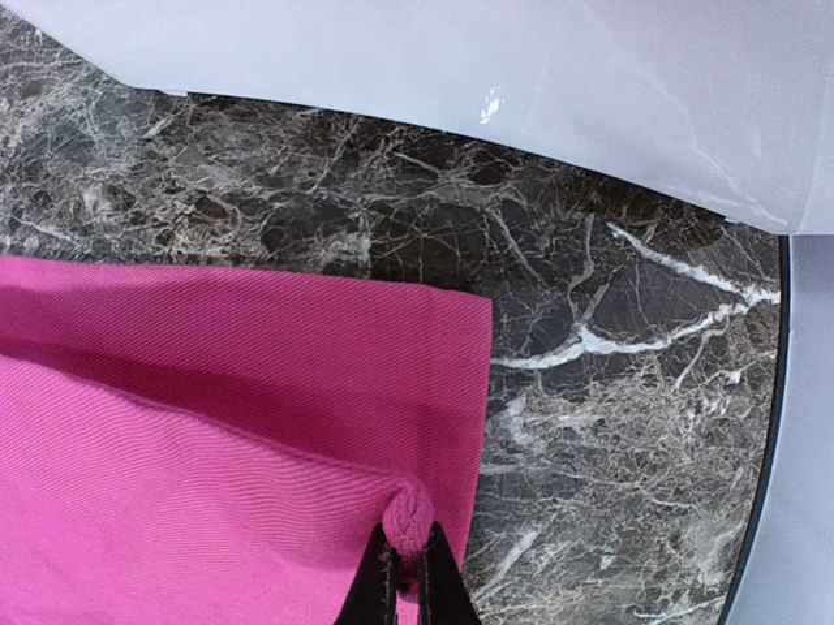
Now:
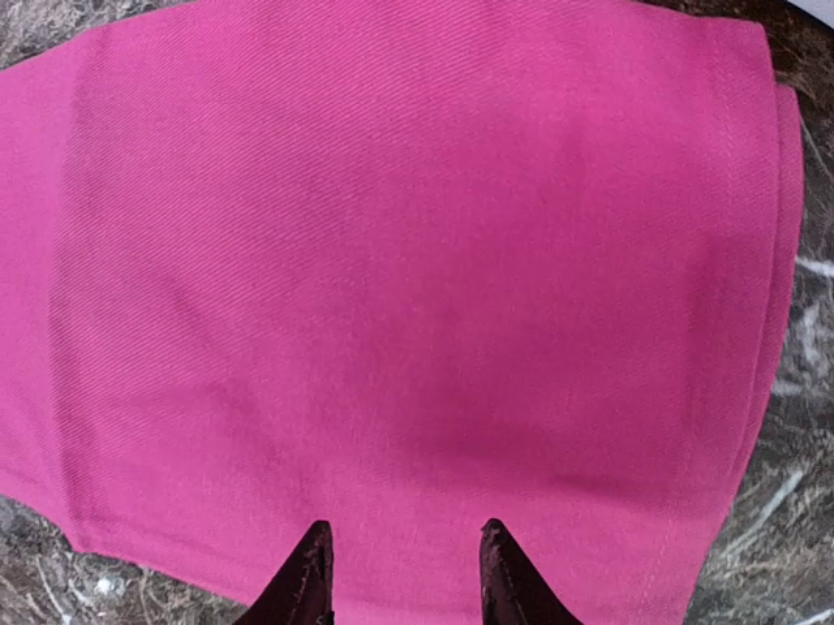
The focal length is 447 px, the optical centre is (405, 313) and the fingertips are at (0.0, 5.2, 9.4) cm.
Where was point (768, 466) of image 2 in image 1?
[492, 532]
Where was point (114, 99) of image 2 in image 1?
out of view
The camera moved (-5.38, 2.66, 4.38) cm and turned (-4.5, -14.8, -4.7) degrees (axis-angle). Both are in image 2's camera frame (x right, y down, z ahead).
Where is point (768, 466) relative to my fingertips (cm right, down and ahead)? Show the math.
Match in image 1: (492, 532)
Lens distortion: too large to triangulate
Estimated depth: about 11.0 cm
Right of the camera: about 12.3 cm
Down from the camera: about 5.2 cm
Offset = (right, down, depth) - fingertips = (12.3, 5.2, 11.0) - (0.0, 5.2, 9.4) = (12.3, 0.0, 1.6) cm
Between the fingers? no
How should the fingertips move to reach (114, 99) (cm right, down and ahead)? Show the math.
Match in image 1: out of view, so can't triangulate
Estimated depth: about 12.2 cm
Right of the camera: about -10.3 cm
Down from the camera: about -7.6 cm
Offset = (right, down, depth) - fingertips = (-10.3, -7.6, 12.2) - (0.0, 5.2, 9.4) = (-10.3, -12.8, 2.8) cm
Between the fingers? no
